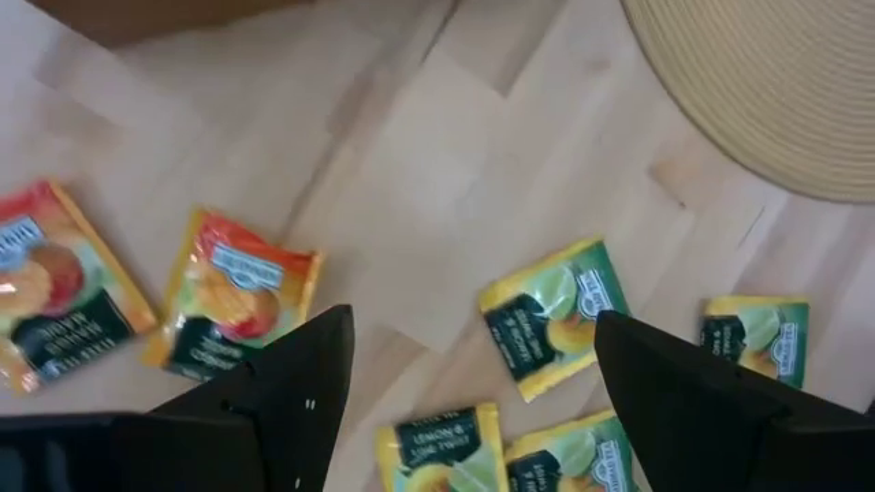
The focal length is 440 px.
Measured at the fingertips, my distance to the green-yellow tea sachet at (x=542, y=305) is 0.13 m.
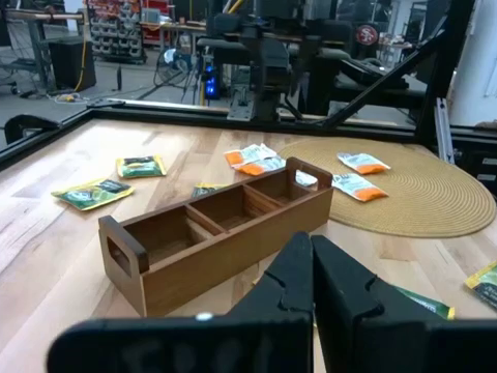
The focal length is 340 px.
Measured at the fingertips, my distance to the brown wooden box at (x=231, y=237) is 0.20 m.
